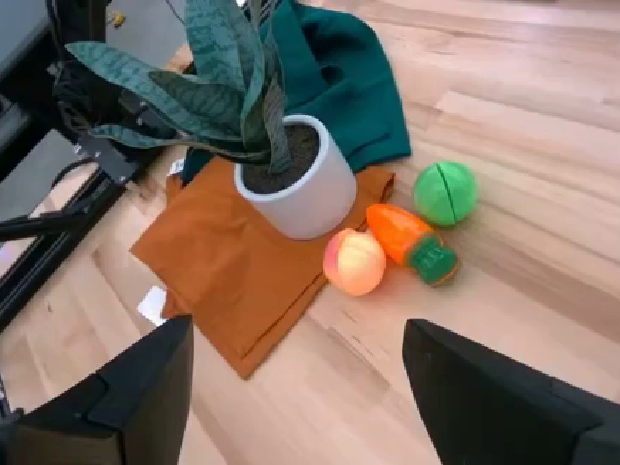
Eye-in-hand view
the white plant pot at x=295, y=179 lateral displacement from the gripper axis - Right by 2.9 centimetres.
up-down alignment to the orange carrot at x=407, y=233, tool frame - Down by 5.1 centimetres.
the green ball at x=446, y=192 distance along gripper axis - 24.9 centimetres.
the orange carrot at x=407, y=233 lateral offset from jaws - Right by 11.2 centimetres.
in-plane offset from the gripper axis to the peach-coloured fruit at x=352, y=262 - Right by 7.0 centimetres, down by 7.5 centimetres.
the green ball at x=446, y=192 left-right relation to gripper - Right.
